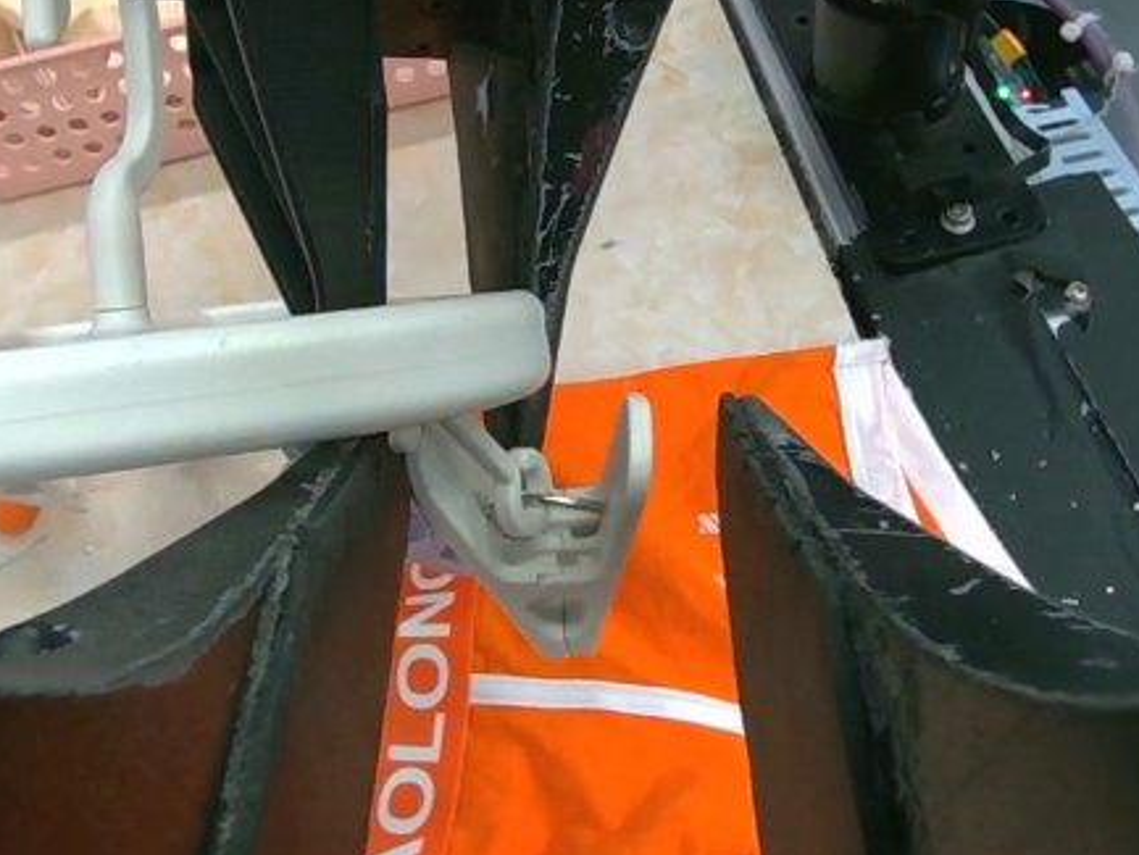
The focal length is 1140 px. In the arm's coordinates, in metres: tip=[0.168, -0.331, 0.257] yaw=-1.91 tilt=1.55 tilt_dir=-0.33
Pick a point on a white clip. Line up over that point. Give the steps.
White clip: pixel (537, 540)
Where the gripper would land: (708, 833)
Error right in the picture ≈ -0.004 m
Error up in the picture ≈ -0.012 m (measured parallel to the ground, though from here the point appears above the landing spot)
Picture right, in the arm's axes = (cos(yaw), sin(yaw)) = (cos(-1.91), sin(-1.91)) = (-0.333, -0.943)
Picture up, in the arm's axes = (-sin(yaw), cos(yaw)) = (0.943, -0.333)
Move = error right × picture right + error up × picture up = -0.004 × (-0.333, -0.943) + (-0.012) × (0.943, -0.333) = (-0.010, 0.008) m
New position = tip + move = (0.168, -0.331) + (-0.010, 0.008) = (0.158, -0.323) m
Distance to move = √((-0.010)² + 0.008²) = 0.013 m
Already lined up (within 0.02 m)? 0.013 < 0.02, so yes
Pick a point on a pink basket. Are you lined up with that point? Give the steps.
Pink basket: pixel (27, 114)
Where the gripper would land: (708, 833)
Error right in the picture ≈ -0.275 m
Error up in the picture ≈ 0.295 m
Picture right, in the arm's axes = (cos(yaw), sin(yaw)) = (cos(-1.91), sin(-1.91)) = (-0.333, -0.943)
Picture up, in the arm's axes = (-sin(yaw), cos(yaw)) = (0.943, -0.333)
Move = error right × picture right + error up × picture up = -0.275 × (-0.333, -0.943) + 0.295 × (0.943, -0.333) = (0.370, 0.161) m
New position = tip + move = (0.168, -0.331) + (0.370, 0.161) = (0.538, -0.170) m
Distance to move = √(0.370² + 0.161²) = 0.404 m
Lined up (within 0.02 m)? 0.404 ≥ 0.02, so no
